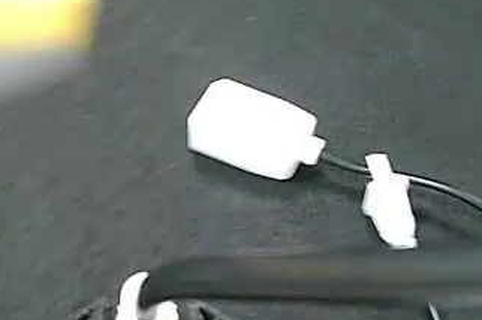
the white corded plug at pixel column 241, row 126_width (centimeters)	3.6
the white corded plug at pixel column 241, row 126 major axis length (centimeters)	5.9
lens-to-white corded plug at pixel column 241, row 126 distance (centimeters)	29.4
